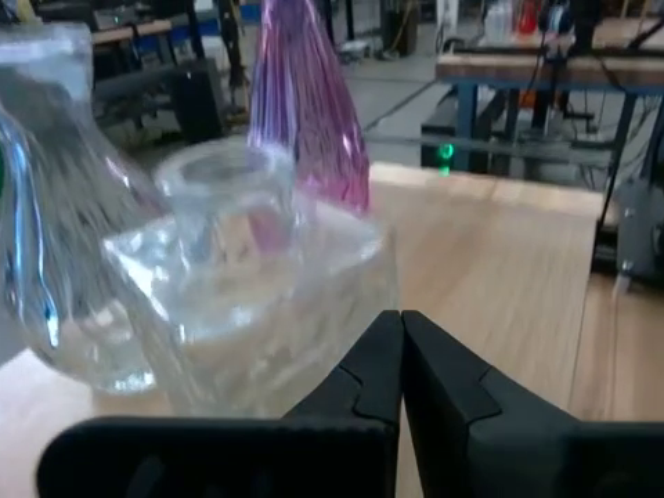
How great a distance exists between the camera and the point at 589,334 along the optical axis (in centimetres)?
35.5

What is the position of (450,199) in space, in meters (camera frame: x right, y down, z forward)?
(0.070, -0.029, 0.262)

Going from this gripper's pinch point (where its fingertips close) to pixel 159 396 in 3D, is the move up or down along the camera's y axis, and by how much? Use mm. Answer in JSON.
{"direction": "down", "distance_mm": 31}

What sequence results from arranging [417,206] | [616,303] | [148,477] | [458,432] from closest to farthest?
[148,477]
[458,432]
[417,206]
[616,303]

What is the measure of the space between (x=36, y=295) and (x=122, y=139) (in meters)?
3.84

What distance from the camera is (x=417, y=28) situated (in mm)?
5657

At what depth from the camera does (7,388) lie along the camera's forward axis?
6.67 inches

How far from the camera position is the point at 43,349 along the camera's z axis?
144 mm

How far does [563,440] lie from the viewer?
0.120ft

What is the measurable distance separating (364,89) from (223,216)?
15.001 ft

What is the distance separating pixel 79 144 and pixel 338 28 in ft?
20.47

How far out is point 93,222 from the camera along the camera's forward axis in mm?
136

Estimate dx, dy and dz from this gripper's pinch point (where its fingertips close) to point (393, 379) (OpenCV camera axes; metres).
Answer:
(-0.008, 0.001, -0.039)

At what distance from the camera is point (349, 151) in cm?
24.5

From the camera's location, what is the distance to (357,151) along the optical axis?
25.0cm

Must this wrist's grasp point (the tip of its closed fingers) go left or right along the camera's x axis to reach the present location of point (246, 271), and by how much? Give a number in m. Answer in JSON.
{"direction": "left", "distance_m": 0.037}

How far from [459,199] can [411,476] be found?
0.17 m

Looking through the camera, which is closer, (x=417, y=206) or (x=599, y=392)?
(x=417, y=206)

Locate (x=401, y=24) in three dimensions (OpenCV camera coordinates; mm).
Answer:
(884, -2827, 5579)

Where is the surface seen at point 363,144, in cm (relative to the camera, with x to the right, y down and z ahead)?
(1.8, -5.9, 25.5)

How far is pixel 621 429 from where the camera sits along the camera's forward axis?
0.03m

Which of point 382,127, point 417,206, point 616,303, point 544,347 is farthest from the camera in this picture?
point 382,127

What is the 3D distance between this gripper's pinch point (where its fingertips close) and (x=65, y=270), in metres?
0.10

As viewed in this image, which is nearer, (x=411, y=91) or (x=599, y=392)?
(x=599, y=392)

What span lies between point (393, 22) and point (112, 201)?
6230 mm

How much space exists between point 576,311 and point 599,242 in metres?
0.32

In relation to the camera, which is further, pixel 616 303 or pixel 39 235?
pixel 616 303
